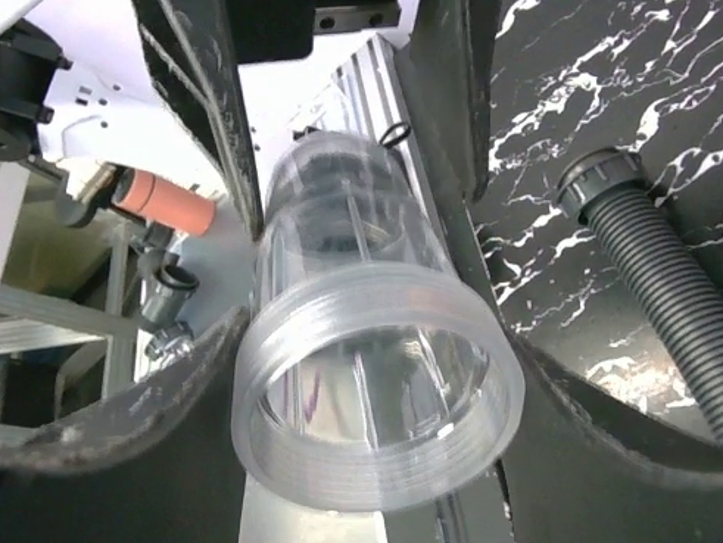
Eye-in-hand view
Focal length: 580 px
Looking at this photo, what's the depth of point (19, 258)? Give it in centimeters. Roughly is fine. 281 centimeters
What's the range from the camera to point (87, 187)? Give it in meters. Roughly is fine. 1.38 meters
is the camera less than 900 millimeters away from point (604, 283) yes
